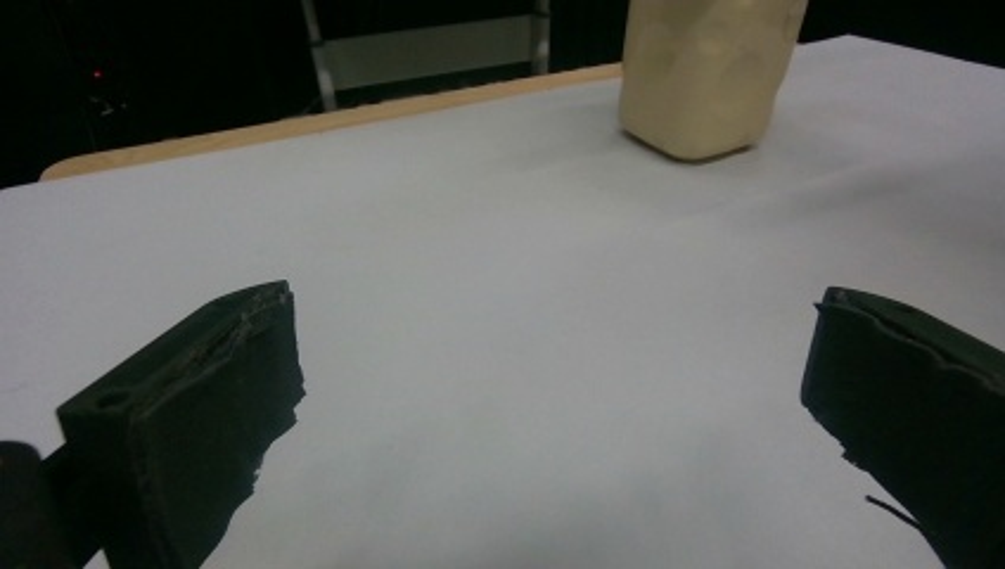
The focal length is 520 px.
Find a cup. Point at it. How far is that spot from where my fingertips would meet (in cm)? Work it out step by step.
Where the fingertips would meet: pixel (546, 319), depth ≈ 11.4 cm
Cup: pixel (709, 74), depth ≈ 29.4 cm
Ahead = object depth - fingertip depth = 29.4 - 11.4 = 18.0 cm
Right of the fingertips ≈ 10.9 cm
Down from the fingertips ≈ -12.9 cm
Distance = sqrt(ahead^2 + right^2 + down^2) = sqrt(18.0^2 + 10.9^2 + (-12.9)^2) = 24.7 cm
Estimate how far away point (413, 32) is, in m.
1.622
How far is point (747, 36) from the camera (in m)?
0.286
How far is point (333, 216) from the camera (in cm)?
29.0
